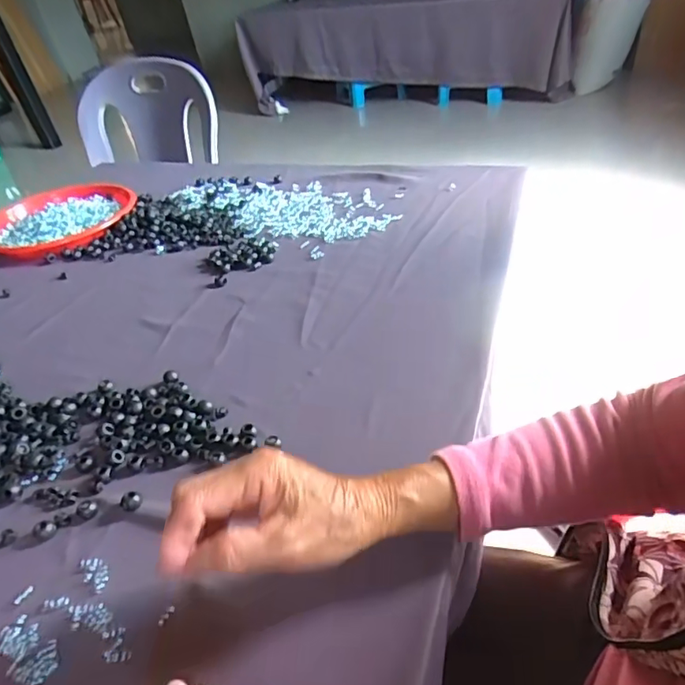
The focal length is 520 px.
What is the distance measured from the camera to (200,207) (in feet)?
2.927

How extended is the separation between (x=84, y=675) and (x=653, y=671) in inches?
14.01

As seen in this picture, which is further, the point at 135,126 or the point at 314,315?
the point at 135,126

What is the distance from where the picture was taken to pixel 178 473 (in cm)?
46.3

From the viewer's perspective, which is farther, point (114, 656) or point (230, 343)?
point (230, 343)

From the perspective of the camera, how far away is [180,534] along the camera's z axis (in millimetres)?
280

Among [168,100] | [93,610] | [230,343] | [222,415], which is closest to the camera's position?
[93,610]

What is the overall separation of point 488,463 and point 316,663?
0.171m

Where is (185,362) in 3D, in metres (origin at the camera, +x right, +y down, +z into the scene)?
(-0.168, 0.024, 0.584)

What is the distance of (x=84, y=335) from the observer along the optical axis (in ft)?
2.136

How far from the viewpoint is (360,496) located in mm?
312

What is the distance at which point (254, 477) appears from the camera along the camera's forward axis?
0.951ft

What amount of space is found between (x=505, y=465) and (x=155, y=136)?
123.6 cm

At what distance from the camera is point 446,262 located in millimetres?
739

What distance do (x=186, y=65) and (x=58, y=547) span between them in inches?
39.54

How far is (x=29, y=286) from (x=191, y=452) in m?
0.442

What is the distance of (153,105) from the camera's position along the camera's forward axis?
1.245 m

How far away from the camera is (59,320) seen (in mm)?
684

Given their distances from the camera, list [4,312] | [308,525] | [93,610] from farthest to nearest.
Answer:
[4,312]
[93,610]
[308,525]

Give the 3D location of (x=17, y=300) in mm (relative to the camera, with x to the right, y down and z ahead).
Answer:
(-424, -53, 735)

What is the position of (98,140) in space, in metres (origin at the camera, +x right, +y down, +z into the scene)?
(-0.526, -0.435, 1.228)

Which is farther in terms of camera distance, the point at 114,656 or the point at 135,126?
the point at 135,126

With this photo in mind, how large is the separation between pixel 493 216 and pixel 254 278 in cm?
37.8
